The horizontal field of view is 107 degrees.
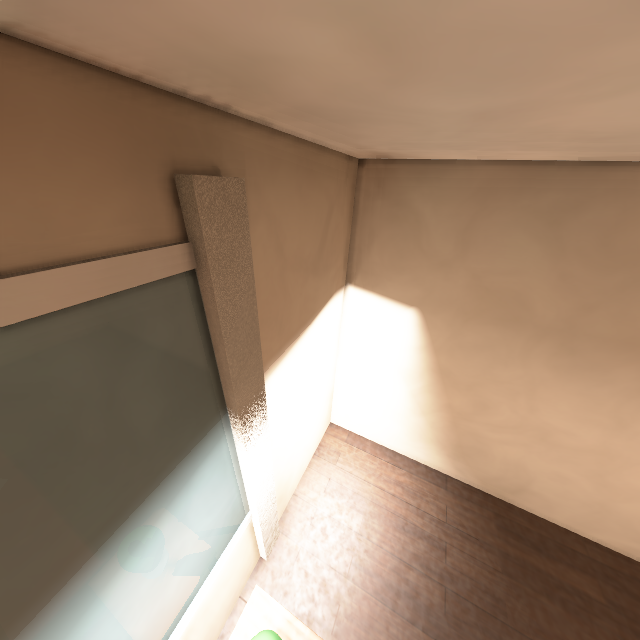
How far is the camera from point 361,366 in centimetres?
225.9

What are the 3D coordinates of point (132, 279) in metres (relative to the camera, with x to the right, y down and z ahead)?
(-0.407, -0.088, 0.508)

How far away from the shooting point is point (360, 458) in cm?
248.3

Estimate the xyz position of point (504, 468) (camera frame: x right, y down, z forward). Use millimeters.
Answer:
(1615, 1300, 2050)

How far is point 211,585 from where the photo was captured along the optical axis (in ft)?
4.010

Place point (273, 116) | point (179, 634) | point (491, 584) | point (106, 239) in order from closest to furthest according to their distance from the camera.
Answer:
point (106, 239) → point (273, 116) → point (179, 634) → point (491, 584)

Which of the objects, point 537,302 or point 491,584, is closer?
point 537,302

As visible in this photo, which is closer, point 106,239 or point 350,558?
point 106,239

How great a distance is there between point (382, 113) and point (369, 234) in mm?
1152

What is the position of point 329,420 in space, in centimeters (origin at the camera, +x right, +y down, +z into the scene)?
(11.3, 119.3, 277.9)

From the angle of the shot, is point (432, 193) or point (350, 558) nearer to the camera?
point (432, 193)

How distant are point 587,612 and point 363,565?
61.10 inches

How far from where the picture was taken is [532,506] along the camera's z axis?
2.093m

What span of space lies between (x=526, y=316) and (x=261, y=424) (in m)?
1.716

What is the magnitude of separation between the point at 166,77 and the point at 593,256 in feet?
6.279

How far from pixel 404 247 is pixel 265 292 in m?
1.110

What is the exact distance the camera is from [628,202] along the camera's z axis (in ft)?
3.644

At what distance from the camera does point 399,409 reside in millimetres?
2284

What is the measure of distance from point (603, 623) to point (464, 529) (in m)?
0.852

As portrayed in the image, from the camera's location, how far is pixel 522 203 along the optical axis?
1272mm

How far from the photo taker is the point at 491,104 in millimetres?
472

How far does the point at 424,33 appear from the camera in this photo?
268mm

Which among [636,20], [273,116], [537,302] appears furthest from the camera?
[537,302]
